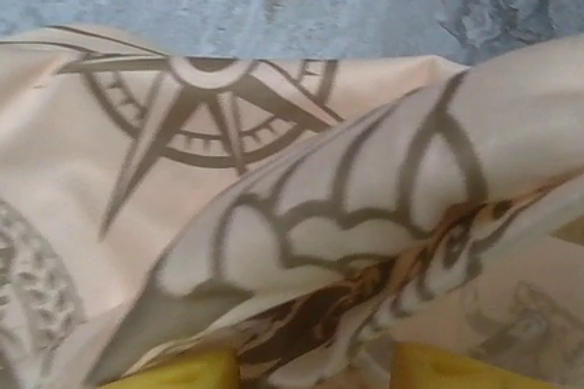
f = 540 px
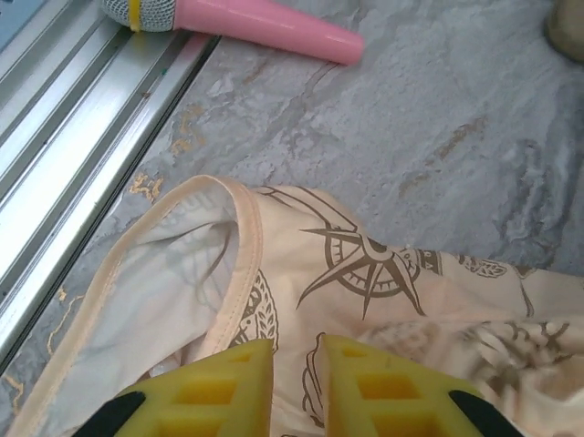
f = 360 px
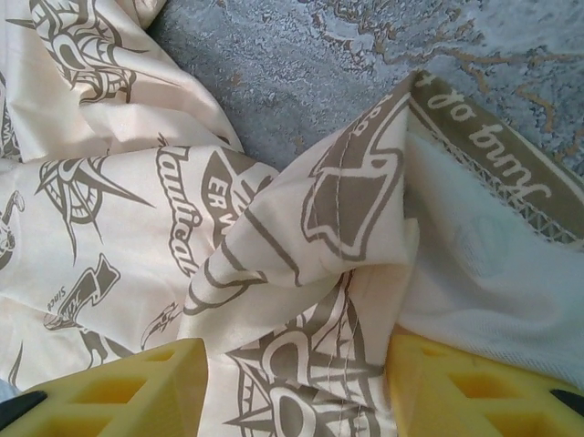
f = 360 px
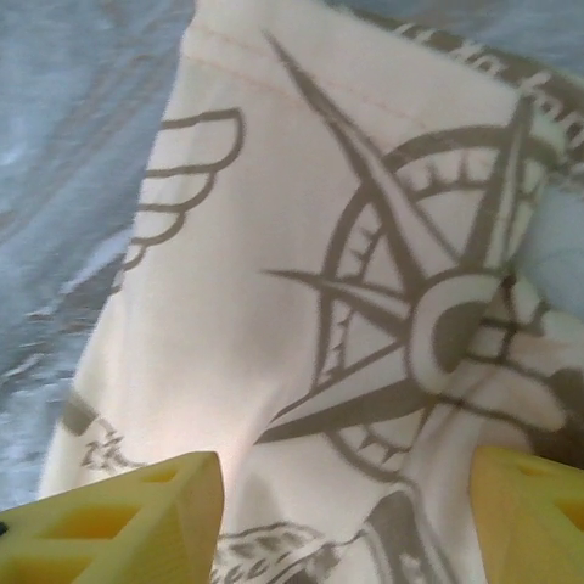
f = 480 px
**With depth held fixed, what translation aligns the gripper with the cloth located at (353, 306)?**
Right: 0.1 cm, then up: 2.9 cm

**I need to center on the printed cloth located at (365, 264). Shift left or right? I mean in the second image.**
Right

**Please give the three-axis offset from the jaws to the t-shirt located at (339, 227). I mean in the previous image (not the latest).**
Right: 1.0 cm, then up: 3.3 cm, then forward: 0.7 cm

